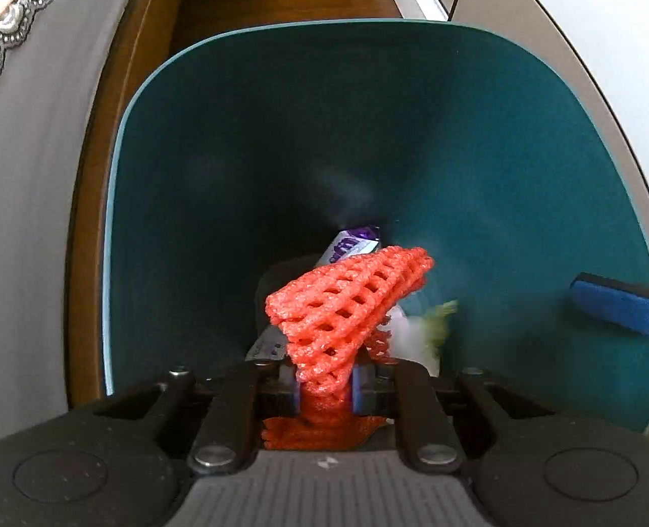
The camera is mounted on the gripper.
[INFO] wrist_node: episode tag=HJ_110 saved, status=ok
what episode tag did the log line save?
HJ_110
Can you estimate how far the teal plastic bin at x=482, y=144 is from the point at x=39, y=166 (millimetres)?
335
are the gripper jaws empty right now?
No, they're holding foam netting
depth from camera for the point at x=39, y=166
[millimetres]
236
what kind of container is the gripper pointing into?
A dark teal bin
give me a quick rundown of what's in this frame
A black two-jaw gripper is holding a piece of orange-red foam netting over a dark teal bin. Behind the netting there are a purple and white wrapper and something whitish with a yellow-green part. There's brown wood and a grey surface to the left of the bin, and a blue and black object at the right edge.
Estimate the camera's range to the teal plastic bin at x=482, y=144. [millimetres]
224
